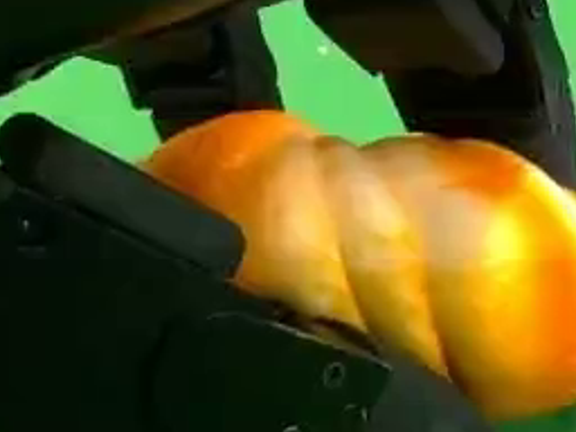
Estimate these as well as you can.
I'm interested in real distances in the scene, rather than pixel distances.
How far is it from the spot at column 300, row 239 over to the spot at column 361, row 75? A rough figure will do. 22 centimeters
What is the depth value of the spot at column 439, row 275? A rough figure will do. 12 centimeters
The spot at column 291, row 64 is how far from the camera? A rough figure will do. 33 centimeters
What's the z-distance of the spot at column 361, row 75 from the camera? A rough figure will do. 33 centimeters
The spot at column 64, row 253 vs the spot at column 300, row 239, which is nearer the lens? The spot at column 64, row 253
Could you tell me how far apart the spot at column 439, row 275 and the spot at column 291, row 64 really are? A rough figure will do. 22 centimeters
